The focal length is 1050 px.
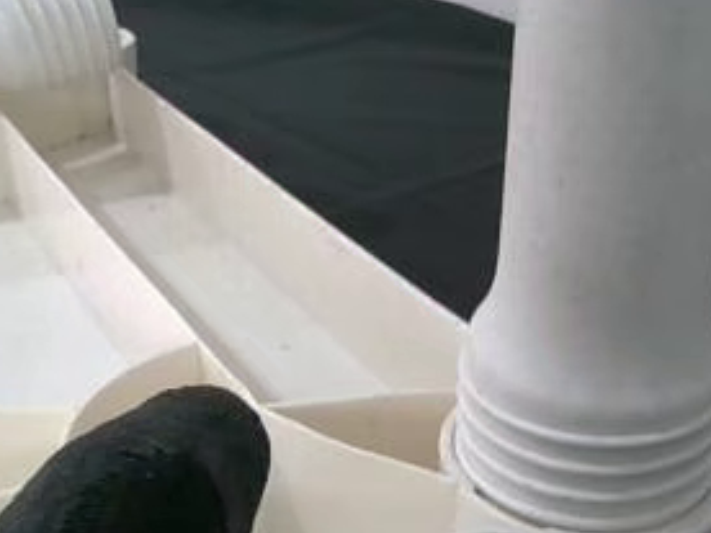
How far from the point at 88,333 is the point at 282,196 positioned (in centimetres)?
7.2

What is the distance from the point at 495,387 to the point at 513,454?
0.013 m

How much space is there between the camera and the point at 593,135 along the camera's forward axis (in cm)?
15.9

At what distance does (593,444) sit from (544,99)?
0.205ft

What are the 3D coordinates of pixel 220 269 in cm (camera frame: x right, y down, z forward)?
(-4.5, 0.1, 36.7)

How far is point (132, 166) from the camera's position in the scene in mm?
432

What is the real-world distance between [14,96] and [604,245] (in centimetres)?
29.4

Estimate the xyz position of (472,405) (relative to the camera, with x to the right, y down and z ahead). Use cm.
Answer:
(2.3, 2.7, 19.8)

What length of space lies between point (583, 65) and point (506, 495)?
83mm

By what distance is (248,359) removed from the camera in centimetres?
31.7

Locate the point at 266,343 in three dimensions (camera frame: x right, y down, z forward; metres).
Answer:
(-0.026, 0.024, 0.325)

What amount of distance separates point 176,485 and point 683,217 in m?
0.108

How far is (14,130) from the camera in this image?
1.264 feet

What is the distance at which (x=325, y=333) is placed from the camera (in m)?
0.326

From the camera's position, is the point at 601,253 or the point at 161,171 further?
the point at 161,171

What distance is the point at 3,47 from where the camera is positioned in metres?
0.378

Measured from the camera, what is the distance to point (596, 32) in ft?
0.497

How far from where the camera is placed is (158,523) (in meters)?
0.078

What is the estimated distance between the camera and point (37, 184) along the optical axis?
1.228ft

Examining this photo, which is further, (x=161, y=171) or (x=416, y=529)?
(x=161, y=171)
